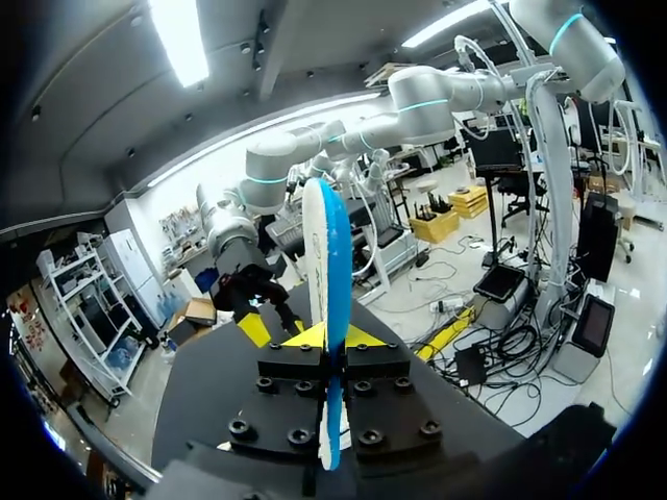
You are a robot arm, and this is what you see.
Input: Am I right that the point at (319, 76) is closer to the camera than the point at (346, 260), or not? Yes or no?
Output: no
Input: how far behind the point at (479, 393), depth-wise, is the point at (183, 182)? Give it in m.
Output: 3.2 metres
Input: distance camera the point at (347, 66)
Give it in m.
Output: 3.8 metres
